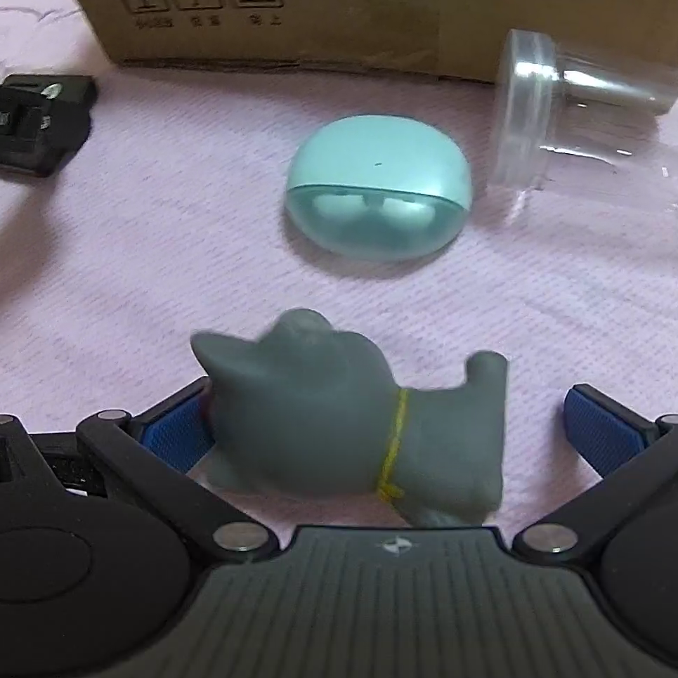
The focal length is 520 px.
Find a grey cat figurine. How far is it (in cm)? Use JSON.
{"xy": [359, 422], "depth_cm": 10.7}
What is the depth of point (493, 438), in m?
0.112
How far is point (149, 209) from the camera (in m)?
0.177
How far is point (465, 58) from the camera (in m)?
0.183
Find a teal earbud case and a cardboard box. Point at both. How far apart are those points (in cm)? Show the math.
Teal earbud case: at (380, 187), depth ~ 15.7 cm
Cardboard box: at (415, 1), depth ~ 16.2 cm
Difference across the image ~ 6.7 cm
Depth difference = 16.2 - 15.7 = 0.5 cm
Straight-line distance = sqrt(difference across the image**2 + depth difference**2) = sqrt(6.7**2 + 0.5**2) = 6.7 cm
